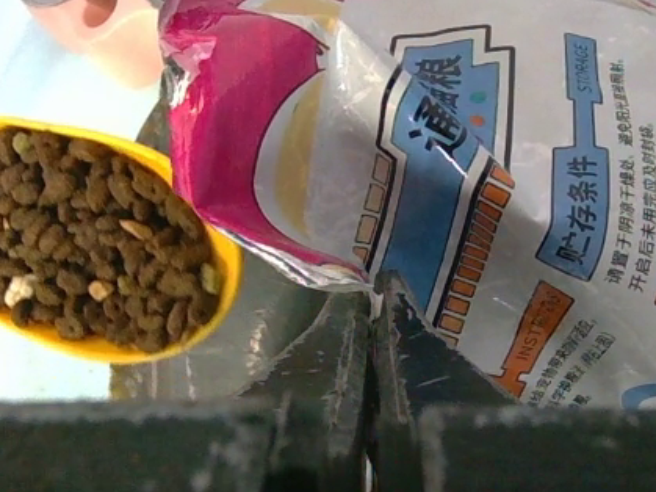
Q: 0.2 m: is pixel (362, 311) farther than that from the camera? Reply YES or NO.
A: NO
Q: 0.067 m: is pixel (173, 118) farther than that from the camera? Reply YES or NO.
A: YES
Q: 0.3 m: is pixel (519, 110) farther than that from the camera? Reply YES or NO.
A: NO
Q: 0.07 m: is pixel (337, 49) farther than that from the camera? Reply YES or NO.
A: YES
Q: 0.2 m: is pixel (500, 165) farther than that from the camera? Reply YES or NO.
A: NO
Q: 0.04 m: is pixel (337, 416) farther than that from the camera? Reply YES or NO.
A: YES
